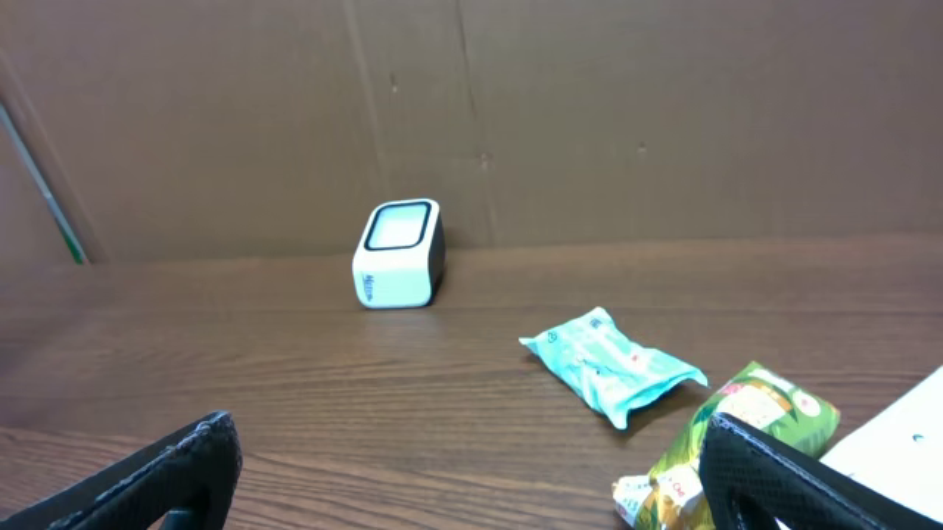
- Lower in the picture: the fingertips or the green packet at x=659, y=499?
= The green packet at x=659, y=499.
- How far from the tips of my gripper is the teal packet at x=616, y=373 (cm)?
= 28.5
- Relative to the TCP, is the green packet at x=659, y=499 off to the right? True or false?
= True.
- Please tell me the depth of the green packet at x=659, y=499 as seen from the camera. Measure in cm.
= 23.3
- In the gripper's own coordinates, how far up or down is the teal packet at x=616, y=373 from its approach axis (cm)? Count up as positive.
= -15.0
